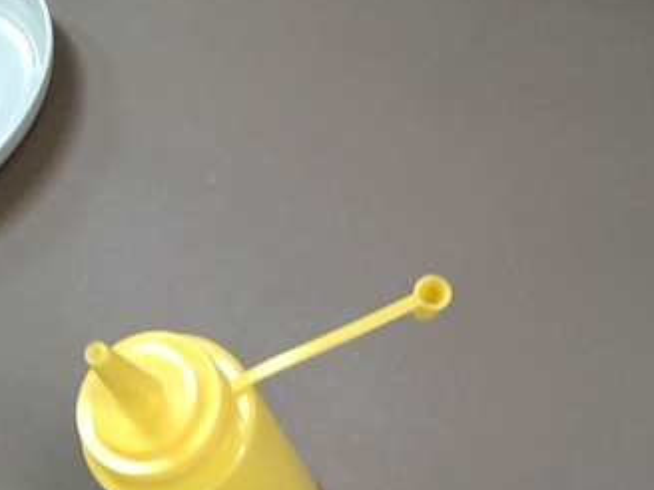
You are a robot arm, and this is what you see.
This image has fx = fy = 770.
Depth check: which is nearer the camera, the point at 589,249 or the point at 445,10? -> The point at 589,249
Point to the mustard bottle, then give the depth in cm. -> 200,451, 17.9 centimetres
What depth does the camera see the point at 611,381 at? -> 32.5 centimetres
